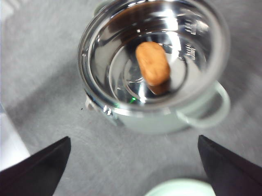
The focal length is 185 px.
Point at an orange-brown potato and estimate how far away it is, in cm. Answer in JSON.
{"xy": [152, 63], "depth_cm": 31.8}
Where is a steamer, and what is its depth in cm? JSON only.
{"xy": [164, 118], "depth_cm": 25.7}
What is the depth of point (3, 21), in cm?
63.6
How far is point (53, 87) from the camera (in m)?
0.476
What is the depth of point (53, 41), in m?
0.538
